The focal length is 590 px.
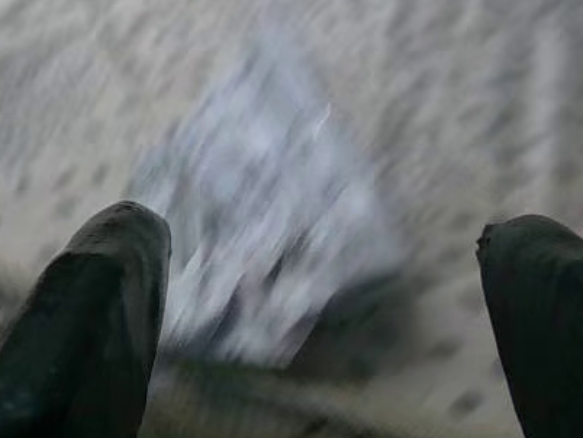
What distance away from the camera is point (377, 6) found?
282 mm

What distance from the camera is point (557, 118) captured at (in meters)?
0.225

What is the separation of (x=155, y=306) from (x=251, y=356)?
0.186 feet

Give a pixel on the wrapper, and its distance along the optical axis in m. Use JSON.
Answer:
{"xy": [260, 215], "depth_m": 0.155}

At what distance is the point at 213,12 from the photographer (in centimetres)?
28.9

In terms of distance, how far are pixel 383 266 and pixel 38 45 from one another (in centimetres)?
21.8

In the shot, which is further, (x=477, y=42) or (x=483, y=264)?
(x=477, y=42)

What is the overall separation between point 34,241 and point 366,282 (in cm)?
12.2

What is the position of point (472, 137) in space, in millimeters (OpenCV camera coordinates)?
(67, -30, 222)

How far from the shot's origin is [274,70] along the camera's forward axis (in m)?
0.174

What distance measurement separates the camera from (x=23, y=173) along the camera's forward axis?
0.224 metres

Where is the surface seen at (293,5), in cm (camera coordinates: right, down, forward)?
(0.1, -10.5, 28.8)

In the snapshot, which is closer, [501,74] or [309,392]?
[309,392]

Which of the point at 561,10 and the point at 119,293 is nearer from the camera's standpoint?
the point at 119,293

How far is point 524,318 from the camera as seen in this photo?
86mm

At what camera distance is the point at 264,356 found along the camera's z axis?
14.6 centimetres

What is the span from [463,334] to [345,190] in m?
0.058

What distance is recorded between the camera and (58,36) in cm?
28.4
